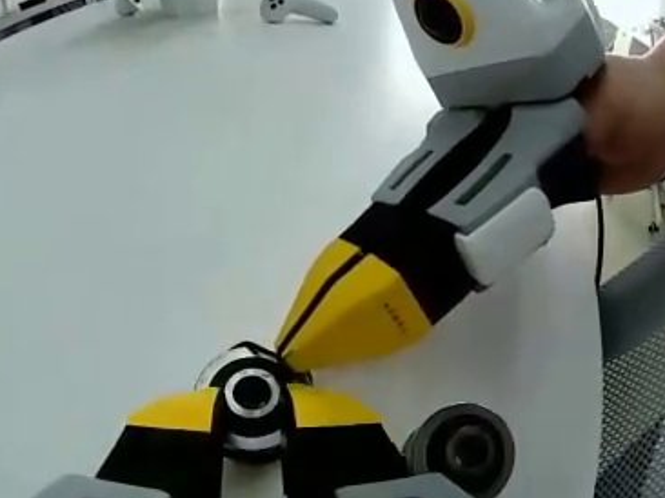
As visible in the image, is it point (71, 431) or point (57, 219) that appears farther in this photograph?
point (57, 219)

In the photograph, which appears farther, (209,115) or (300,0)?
(300,0)

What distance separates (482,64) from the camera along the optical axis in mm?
123

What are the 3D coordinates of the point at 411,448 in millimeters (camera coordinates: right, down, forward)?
(30, 70, 121)

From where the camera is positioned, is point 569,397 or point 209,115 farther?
point 209,115

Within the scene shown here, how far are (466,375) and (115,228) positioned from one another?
202 mm

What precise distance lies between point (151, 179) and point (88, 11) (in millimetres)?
934

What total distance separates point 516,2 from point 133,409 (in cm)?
20.5

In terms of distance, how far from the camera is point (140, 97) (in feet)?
1.062

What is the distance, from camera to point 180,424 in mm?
85

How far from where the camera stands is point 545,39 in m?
0.097

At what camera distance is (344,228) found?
217 mm

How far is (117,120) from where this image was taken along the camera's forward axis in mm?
289

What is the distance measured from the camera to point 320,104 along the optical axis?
324 millimetres

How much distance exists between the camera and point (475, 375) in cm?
15.9

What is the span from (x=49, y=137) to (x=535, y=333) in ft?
1.292

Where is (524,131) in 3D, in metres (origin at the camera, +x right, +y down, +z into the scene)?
(0.068, -0.038, 0.117)

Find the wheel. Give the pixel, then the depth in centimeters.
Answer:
[246,398], 12.6 centimeters
